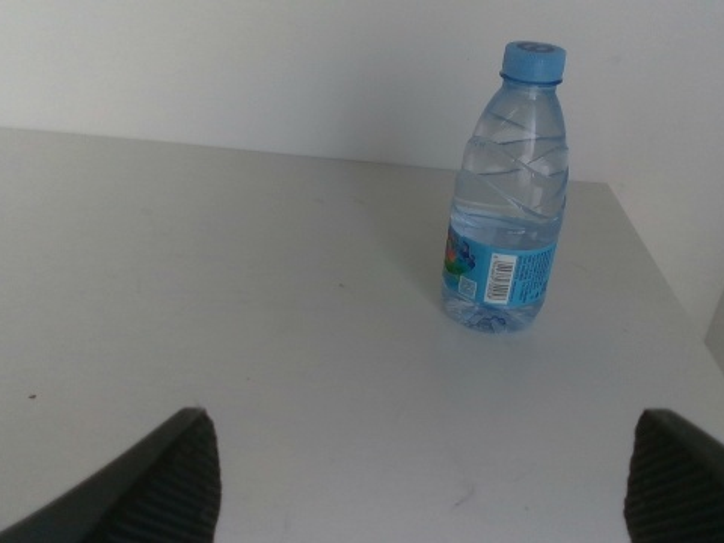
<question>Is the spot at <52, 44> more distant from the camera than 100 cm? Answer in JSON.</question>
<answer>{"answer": false}</answer>
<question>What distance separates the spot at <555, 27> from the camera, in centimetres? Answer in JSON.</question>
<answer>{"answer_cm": 56.6}</answer>
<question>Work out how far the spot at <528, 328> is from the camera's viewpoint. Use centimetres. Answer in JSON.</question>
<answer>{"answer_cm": 42.8}</answer>
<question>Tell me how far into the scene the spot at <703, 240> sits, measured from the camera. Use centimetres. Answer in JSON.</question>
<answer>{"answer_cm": 66.2}</answer>
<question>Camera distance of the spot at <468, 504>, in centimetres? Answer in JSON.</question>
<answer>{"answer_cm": 30.6}</answer>
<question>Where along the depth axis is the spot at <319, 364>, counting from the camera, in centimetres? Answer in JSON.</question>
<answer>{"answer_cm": 38.5}</answer>
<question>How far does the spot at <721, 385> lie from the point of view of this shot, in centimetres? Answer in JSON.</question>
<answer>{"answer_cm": 38.8}</answer>
